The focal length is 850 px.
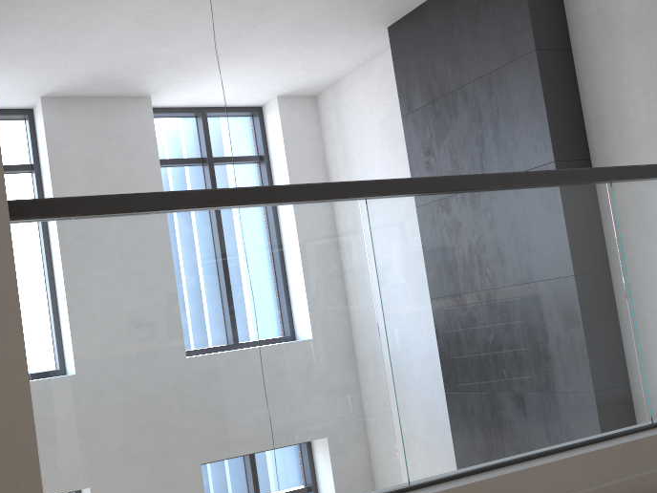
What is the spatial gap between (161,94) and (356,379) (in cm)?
580

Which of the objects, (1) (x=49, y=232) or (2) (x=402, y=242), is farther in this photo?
(2) (x=402, y=242)

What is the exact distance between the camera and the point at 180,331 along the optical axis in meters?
2.15

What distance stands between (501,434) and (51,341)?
139cm

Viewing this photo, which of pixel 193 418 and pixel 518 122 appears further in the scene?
pixel 518 122

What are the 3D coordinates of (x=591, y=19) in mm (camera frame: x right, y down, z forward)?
(1670, -1443, 5588)

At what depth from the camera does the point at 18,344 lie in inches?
73.2

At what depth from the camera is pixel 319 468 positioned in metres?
2.29

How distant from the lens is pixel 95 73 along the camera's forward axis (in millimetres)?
6824

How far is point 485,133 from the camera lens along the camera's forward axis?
6036 mm

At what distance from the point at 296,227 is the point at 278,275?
0.15m

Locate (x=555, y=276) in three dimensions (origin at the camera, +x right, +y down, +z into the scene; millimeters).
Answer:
(737, 99, 2820)

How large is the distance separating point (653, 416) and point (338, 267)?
1.30 meters

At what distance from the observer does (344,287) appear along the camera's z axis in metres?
2.41

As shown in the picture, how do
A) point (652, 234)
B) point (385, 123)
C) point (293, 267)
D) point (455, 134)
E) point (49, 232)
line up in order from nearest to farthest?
1. point (49, 232)
2. point (293, 267)
3. point (652, 234)
4. point (455, 134)
5. point (385, 123)

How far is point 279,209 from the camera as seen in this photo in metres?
2.35

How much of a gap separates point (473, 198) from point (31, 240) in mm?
1366

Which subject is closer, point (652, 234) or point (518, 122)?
point (652, 234)

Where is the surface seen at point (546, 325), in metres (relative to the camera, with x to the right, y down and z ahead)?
(0.70, 0.25, 2.77)

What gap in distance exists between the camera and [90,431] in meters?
2.00

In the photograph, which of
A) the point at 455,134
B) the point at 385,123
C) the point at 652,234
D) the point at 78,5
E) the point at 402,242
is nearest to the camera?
the point at 402,242

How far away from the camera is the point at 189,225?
2209 millimetres

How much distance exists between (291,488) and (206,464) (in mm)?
254
